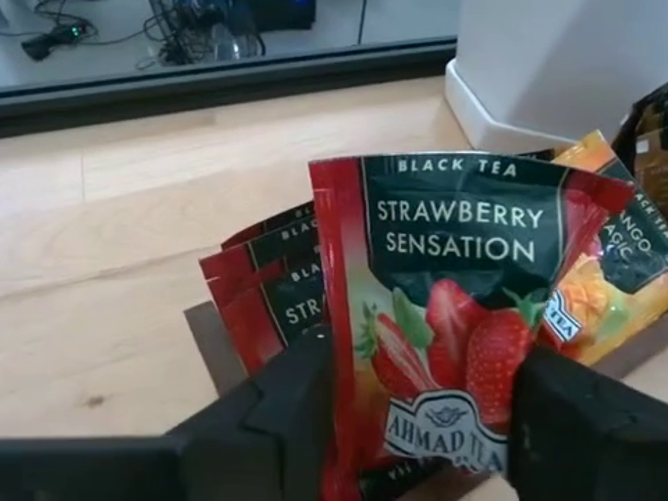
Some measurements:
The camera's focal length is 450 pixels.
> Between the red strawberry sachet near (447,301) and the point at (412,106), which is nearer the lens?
The red strawberry sachet near (447,301), I think.
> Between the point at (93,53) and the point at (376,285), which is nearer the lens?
The point at (376,285), I think.
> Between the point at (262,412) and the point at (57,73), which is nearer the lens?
The point at (262,412), I think.
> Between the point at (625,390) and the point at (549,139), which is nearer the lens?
The point at (625,390), I think.
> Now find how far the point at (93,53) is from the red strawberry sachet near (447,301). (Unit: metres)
approx 2.289 metres
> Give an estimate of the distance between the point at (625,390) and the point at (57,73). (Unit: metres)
My estimate is 2.235 metres.
